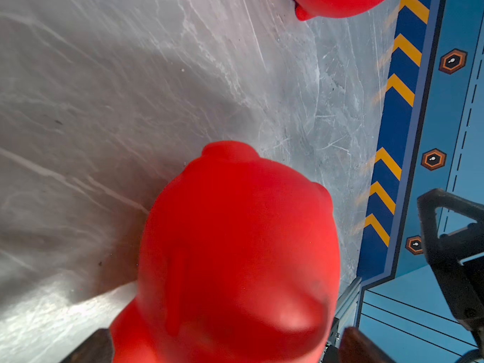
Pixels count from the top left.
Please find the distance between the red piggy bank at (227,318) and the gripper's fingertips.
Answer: ~0.7in
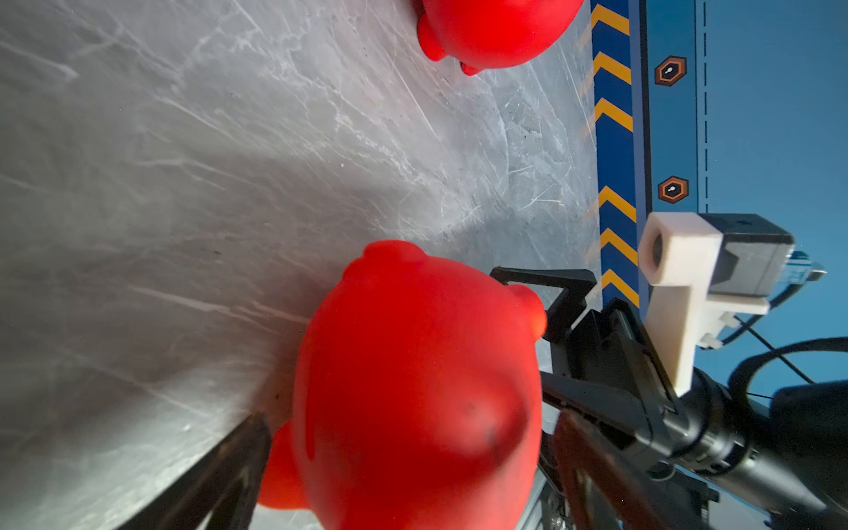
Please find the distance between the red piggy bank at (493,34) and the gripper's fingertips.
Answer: ~7.9in
